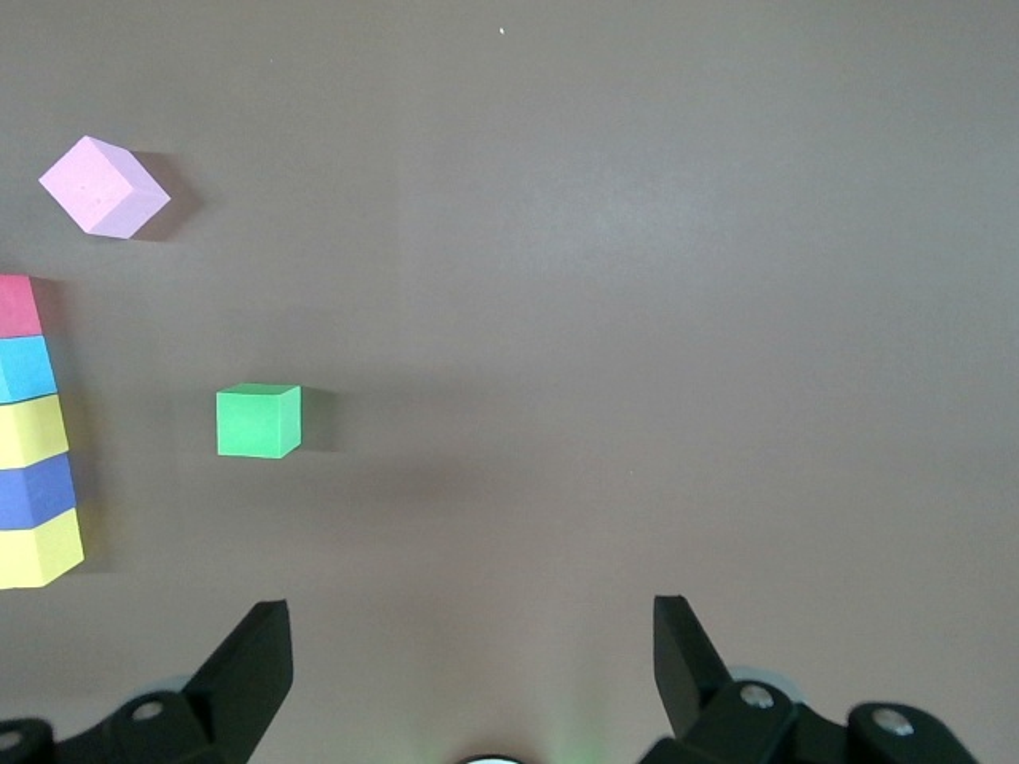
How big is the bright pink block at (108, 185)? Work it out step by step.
Physical span ≈ 7.6 cm
Edges: (73, 217), (136, 161)
Apparent span = √((136 − 73)² + (217 − 161)²) = 84 px
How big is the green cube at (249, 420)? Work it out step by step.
Physical span ≈ 7.6 cm
Edges: (217, 420), (300, 420)
Apparent span = 300 − 217 = 83 px
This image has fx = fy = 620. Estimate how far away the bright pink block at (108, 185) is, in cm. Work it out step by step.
Distance from the camera = focal length × physical span ÷ apparent span = 620 × 7.6 ÷ 84 = 56.1 cm
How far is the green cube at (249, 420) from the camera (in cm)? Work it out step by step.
Distance from the camera = focal length × physical span ÷ apparent span = 620 × 7.6 ÷ 83 = 56.8 cm
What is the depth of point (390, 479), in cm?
64.7
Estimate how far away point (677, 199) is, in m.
0.604
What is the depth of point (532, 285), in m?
0.616
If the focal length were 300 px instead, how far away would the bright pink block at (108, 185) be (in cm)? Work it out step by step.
Distance from the camera = focal length × physical span ÷ apparent span = 300 × 7.6 ÷ 84 = 27.1 cm
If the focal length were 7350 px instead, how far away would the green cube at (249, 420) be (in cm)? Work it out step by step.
Distance from the camera = focal length × physical span ÷ apparent span = 7350 × 7.6 ÷ 83 = 673.0 cm
